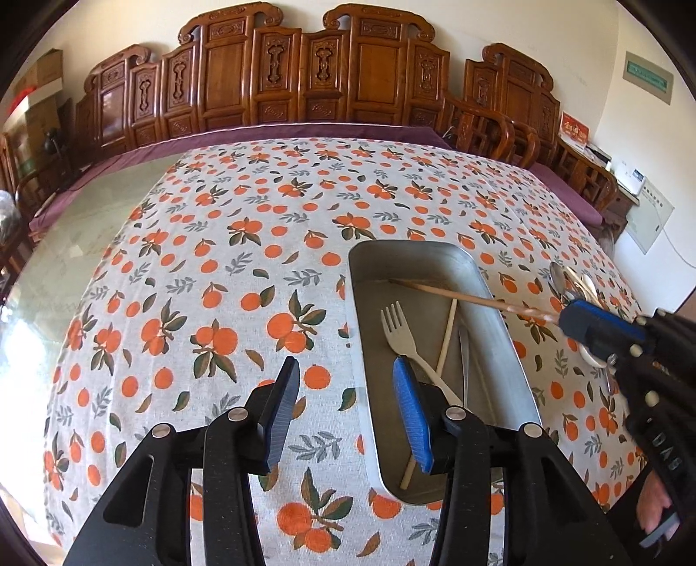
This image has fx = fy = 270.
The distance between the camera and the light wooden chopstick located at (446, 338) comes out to 23.6 cm.
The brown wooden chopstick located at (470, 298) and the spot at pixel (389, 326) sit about 7.8 cm from each other.
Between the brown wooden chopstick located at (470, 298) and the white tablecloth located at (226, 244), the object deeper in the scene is the white tablecloth.
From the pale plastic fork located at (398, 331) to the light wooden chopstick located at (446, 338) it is 4.8 cm.
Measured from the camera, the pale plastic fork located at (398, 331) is 23.2 cm away.
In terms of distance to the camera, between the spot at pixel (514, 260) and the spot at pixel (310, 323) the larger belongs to the spot at pixel (514, 260).
